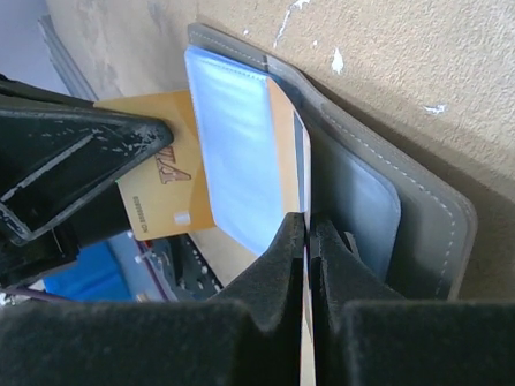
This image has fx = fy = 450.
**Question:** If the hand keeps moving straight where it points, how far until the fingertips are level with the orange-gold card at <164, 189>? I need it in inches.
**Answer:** 2.3

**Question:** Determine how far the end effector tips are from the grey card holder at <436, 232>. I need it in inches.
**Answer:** 1.9

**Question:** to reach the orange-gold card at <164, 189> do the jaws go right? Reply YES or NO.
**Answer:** NO.

